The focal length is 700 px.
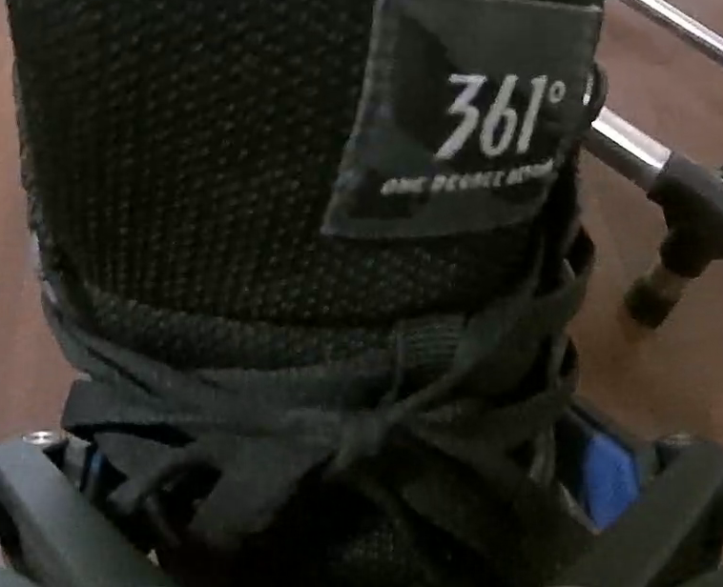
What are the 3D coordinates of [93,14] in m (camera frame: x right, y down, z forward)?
(-0.030, -0.030, 0.071)

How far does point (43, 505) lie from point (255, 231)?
0.139 ft

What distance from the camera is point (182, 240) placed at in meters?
0.090

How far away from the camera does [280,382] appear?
9.8cm

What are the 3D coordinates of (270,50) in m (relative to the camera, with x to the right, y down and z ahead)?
(-0.010, -0.027, 0.076)

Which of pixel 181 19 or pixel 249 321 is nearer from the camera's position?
pixel 181 19

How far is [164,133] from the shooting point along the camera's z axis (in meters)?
0.081

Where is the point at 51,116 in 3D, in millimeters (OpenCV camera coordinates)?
(-38, -21, 79)

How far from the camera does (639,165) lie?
218mm

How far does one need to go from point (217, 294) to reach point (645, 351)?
8.01 inches

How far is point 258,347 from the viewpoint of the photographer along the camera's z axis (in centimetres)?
9.8

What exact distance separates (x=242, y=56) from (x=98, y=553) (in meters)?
0.056

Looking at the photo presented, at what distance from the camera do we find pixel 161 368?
0.100 meters

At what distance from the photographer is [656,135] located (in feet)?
1.022

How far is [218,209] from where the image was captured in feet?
0.285

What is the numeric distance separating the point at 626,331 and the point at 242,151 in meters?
0.211

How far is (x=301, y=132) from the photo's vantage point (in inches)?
3.21
